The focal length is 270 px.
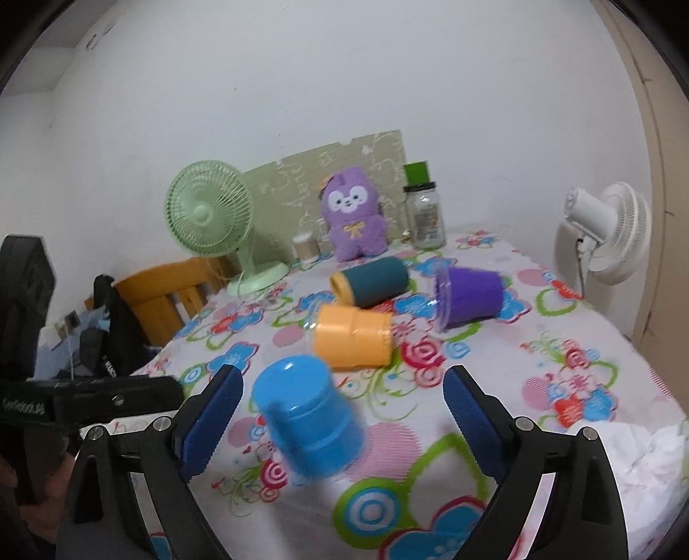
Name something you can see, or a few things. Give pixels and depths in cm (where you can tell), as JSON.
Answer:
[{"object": "orange cup", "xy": [353, 340], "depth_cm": 23.3}, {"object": "teal cup", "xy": [373, 282], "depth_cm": 36.9}, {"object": "blue cup", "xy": [308, 416], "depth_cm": 13.9}, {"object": "flowered tablecloth", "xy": [538, 358], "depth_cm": 19.8}, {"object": "purple cup", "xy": [470, 297], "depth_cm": 25.6}, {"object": "white fan", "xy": [603, 231]}]

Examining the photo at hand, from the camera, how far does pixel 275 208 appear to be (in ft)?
2.230

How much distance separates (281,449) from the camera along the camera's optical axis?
0.153 m

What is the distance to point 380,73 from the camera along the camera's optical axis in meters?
0.491

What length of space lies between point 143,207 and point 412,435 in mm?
985

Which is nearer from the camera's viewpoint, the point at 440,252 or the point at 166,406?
the point at 166,406

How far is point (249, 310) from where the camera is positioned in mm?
497

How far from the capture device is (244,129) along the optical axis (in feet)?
1.908

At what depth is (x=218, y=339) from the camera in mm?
420

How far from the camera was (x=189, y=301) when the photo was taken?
795mm

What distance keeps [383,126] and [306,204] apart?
28.9cm

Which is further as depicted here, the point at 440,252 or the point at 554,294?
the point at 440,252

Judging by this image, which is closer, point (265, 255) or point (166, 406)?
point (166, 406)

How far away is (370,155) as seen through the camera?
59.8cm

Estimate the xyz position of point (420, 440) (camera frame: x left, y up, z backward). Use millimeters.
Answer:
(-59, -111, -173)

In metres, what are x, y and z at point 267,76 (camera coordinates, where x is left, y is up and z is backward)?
(0.201, 0.584, -0.508)

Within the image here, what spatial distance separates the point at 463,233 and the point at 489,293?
392 mm

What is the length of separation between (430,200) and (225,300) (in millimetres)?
514
